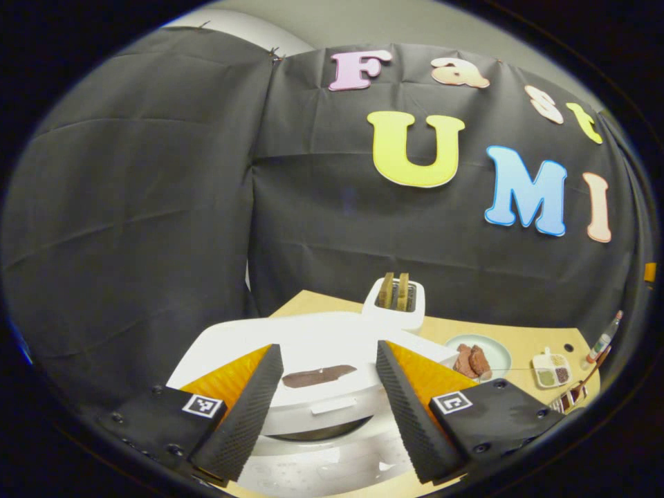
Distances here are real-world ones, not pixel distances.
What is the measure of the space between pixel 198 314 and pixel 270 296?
374mm

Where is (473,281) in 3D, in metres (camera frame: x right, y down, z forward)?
(0.514, 0.129, 0.677)

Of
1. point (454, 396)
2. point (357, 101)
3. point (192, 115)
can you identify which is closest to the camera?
point (454, 396)

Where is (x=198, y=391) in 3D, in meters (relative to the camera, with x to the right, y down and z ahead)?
(-0.064, 0.078, 0.070)

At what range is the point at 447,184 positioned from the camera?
0.66 meters

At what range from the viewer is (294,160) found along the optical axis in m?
0.83

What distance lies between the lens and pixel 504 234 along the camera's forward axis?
0.60 meters

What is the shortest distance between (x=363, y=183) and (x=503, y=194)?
0.52 metres

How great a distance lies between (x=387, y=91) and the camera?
25.41 inches

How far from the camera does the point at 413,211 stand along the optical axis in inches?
28.33

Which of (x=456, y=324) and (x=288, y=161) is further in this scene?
(x=288, y=161)

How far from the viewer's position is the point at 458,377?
0.271 feet

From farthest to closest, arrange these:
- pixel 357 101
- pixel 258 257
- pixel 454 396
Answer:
pixel 258 257 → pixel 357 101 → pixel 454 396

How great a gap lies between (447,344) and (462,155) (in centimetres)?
69.5

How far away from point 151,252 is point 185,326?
359 mm

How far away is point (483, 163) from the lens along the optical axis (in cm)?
58.3

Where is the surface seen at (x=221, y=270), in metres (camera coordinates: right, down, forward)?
(-0.451, 0.096, 0.820)

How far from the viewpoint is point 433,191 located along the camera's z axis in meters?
0.68

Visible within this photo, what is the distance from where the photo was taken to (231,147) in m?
0.75

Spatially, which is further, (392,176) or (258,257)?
(258,257)

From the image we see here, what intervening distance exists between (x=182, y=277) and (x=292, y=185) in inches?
23.37

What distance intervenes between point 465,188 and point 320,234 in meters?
0.57

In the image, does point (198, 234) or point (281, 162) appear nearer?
point (198, 234)
